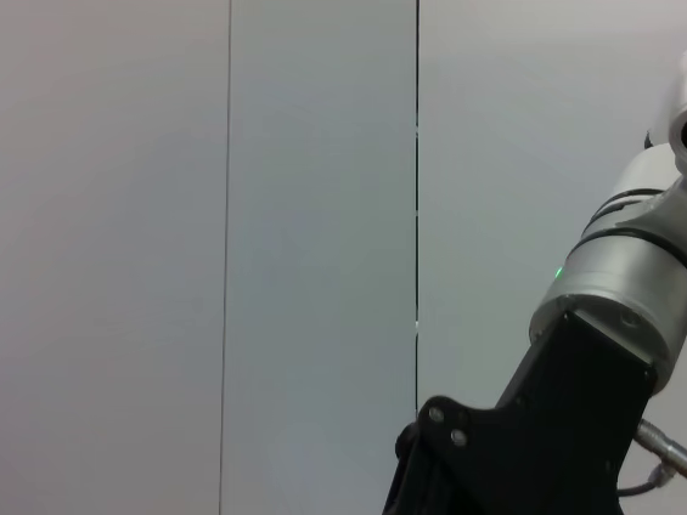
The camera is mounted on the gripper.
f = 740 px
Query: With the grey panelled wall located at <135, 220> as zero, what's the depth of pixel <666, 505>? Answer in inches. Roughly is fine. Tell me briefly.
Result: By about 11 inches.
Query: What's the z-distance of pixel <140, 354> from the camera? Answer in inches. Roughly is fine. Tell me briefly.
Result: Maybe 21 inches.
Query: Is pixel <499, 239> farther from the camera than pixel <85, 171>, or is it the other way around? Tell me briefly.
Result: It would be pixel <499, 239>.
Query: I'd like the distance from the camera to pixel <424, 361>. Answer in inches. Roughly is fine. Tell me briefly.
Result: 31 inches from the camera.
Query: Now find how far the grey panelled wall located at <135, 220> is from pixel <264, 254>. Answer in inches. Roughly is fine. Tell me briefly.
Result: About 6 inches, straight-line.
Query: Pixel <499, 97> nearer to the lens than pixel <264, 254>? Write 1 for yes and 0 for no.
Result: 0
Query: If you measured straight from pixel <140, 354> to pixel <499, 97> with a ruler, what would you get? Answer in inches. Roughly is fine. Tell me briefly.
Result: Looks like 19 inches.
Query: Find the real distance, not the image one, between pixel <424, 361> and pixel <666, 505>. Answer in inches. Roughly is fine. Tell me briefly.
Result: 12 inches
